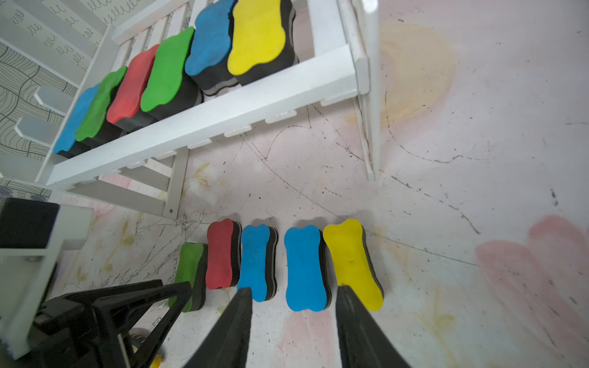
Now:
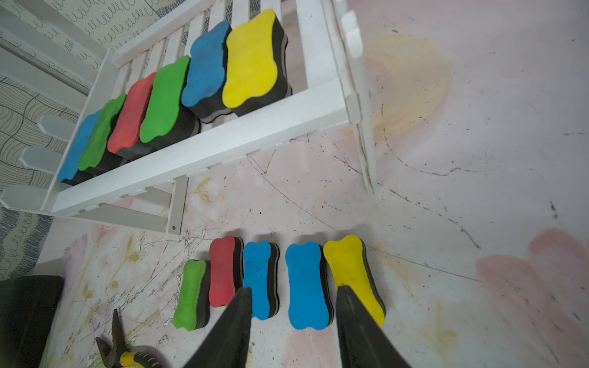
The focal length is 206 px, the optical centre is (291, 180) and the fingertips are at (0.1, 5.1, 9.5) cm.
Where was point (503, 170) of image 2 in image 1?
[505, 158]
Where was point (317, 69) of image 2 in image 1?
[325, 40]
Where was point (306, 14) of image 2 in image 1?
out of view
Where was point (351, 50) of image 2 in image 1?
[365, 5]
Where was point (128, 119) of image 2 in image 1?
[128, 89]
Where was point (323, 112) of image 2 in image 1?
[331, 78]
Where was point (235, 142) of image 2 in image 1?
[240, 110]
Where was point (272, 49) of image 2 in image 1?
[281, 17]
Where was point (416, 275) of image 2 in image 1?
[415, 260]
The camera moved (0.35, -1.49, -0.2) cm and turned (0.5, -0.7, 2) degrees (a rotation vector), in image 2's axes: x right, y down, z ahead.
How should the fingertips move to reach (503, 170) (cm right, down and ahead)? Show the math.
Match in image 1: (505, 158)
Lens distortion: small
Corrected for the turn = (505, 158) rotated by (-0.5, 0.7, -2) degrees = (509, 152)
Shift in y = 152 - 170 = -18 px
Pixels from centre = 152 - 180 = -28 px
Depth = (focal length * move down - pixels from centre * move ahead) / shift = (206 * (-1.49) - (-28) * (-0.2)) / (-18) = (-306.94 - 5.6) / (-18) = -312.54 / (-18) = 17.4 cm
Right of the camera = (x - centre x) * depth / focal length = (503 - 291) * 17.4 / 206 = 17.9 cm
Down from the camera = (y - centre y) * depth / focal length = (170 - 180) * 17.4 / 206 = -0.8 cm
From the fingertips = (right, down, depth) - fingertips = (17.9, -0.8, 17.4) - (0.1, 5.1, 9.5) = (17.8, -5.9, 7.9) cm
Between the fingers? no
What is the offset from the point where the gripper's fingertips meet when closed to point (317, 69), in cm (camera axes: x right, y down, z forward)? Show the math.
Match in image 1: (325, 40)
Lens distortion: small
Corrected for the turn = (325, 40) rotated by (-0.5, 0.7, -2) degrees = (323, 41)
Shift in y = 41 - 69 = -28 px
Pixels from centre = 41 - 180 = -139 px
Depth = (focal length * move down - pixels from centre * move ahead) / shift = (206 * (-1.49) - (-139) * (-0.2)) / (-28) = (-306.94 - 27.8) / (-28) = -334.74 / (-28) = 12.0 cm
Right of the camera: about 1.5 cm
Down from the camera: about -6.0 cm
From the fingertips = (right, down, depth) - fingertips = (1.5, -6.0, 12.0) - (0.1, 5.1, 9.5) = (1.4, -11.1, 2.5) cm
Between the fingers? no
